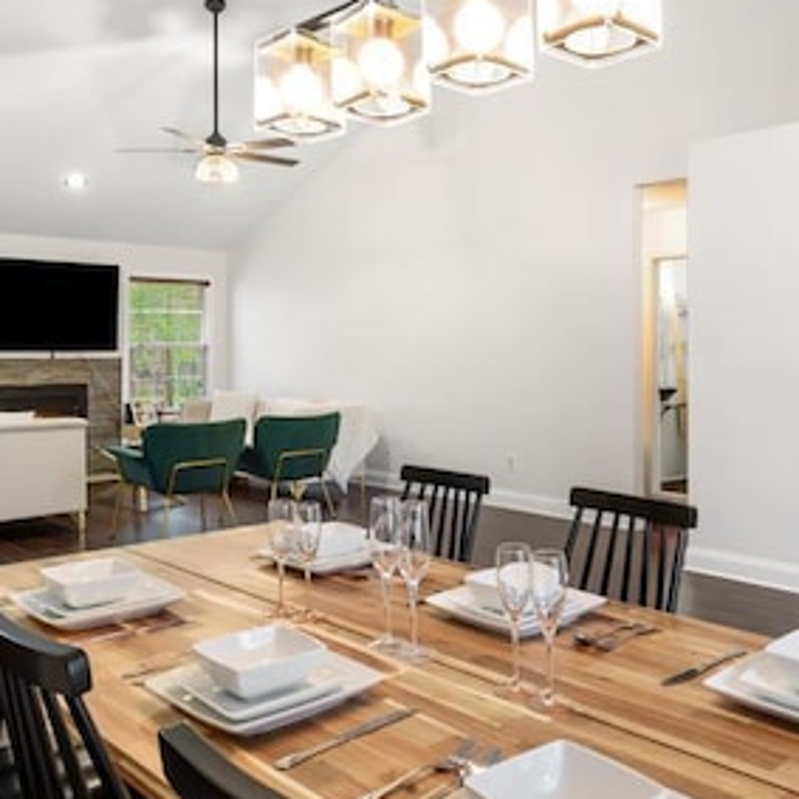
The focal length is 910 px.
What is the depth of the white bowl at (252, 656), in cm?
147.9
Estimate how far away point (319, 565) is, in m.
2.308
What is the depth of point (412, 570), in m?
1.791
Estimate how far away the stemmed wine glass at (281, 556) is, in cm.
192.2
